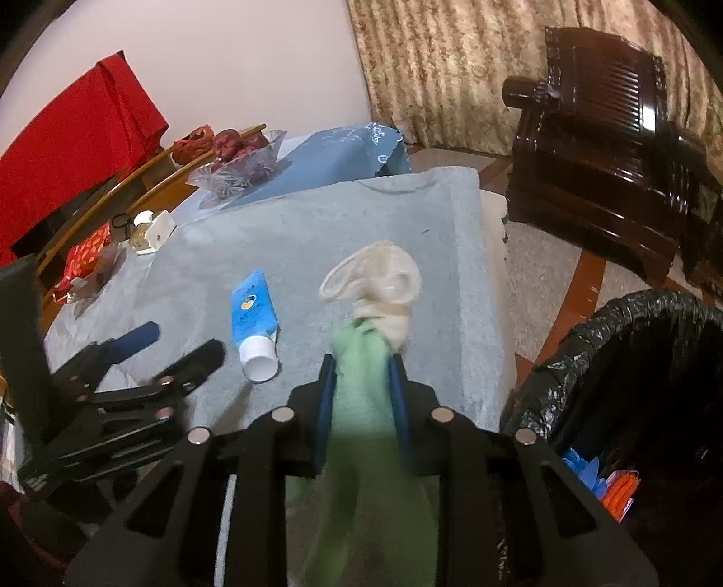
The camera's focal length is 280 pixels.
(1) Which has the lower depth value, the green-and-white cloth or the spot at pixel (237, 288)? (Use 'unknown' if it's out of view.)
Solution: The green-and-white cloth.
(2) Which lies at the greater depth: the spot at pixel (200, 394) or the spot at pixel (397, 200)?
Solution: The spot at pixel (397, 200).
